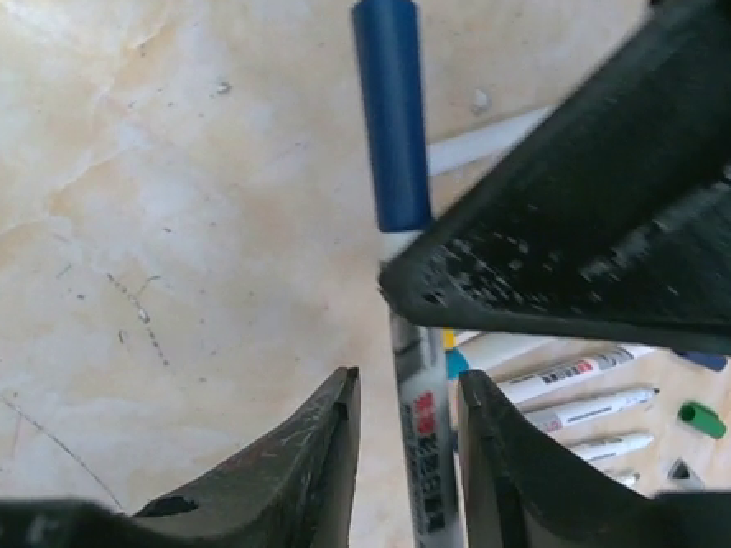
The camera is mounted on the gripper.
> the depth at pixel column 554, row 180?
Around 10.0 centimetres.
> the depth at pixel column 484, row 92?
Around 22.3 centimetres.
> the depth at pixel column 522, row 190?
Around 10.3 centimetres.
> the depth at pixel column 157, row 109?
Around 17.3 centimetres.
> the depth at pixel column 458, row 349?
Around 24.7 centimetres.
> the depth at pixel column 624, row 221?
Around 9.8 centimetres.
